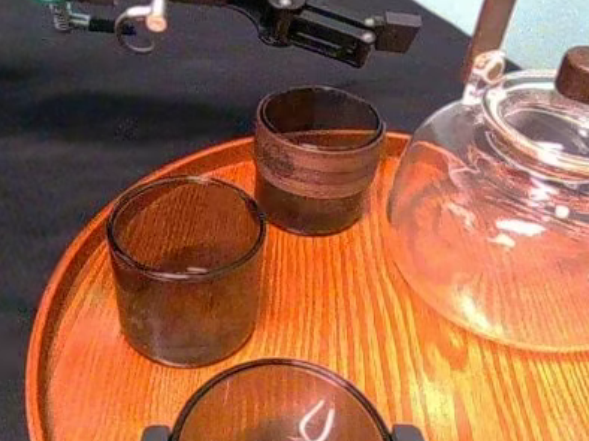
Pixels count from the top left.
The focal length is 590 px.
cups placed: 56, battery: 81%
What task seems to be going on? handling a tea set
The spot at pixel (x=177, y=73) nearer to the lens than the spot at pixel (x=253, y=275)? No
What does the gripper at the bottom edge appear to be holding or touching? a dark, see-through glass cup
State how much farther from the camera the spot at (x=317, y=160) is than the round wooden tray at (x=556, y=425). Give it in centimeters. It's 5.0 centimetres farther away.
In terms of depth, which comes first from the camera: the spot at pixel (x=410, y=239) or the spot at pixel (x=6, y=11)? The spot at pixel (x=410, y=239) is closer.
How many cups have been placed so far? 56 cups
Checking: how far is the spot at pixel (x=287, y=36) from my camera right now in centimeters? The depth is 30.3 centimetres.
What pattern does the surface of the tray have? streaky wood grain
